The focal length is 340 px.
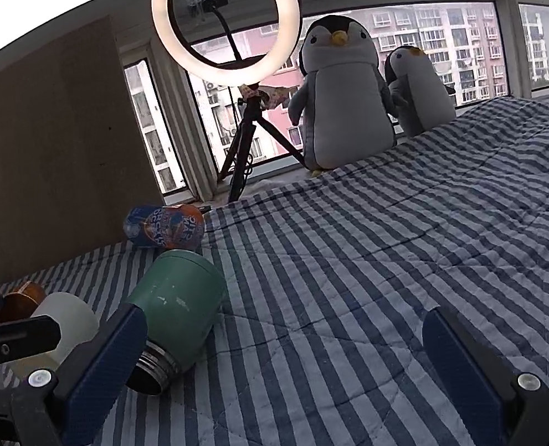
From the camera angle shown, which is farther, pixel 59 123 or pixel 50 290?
pixel 59 123

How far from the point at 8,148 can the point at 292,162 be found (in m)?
0.583

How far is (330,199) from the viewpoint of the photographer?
1.593 ft

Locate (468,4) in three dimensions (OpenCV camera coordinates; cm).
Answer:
(51.4, -57.8, 65.9)

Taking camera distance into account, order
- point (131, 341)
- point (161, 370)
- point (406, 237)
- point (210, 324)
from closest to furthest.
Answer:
point (131, 341)
point (161, 370)
point (210, 324)
point (406, 237)

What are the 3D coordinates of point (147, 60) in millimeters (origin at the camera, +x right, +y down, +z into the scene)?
(-245, -309, 567)

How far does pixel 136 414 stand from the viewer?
225 mm

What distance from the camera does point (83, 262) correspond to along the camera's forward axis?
0.516 metres

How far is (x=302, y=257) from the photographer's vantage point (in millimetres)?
374

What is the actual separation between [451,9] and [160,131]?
0.773 metres

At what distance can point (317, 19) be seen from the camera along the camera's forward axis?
581 millimetres

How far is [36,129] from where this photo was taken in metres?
0.498

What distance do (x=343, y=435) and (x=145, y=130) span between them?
0.634m

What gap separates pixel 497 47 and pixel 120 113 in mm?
968

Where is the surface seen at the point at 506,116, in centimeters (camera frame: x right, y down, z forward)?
(43.5, -19.7, 51.1)

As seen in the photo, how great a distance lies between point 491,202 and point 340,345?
25.8 cm

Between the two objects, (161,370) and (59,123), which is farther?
(59,123)

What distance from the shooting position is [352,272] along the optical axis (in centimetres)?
32.7

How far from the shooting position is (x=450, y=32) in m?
0.688

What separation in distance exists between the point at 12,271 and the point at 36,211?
15.8 cm

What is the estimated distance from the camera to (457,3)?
2.148 feet

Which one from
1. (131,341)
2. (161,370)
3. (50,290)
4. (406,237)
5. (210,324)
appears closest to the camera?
(131,341)

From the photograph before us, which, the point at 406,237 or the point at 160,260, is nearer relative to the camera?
the point at 160,260
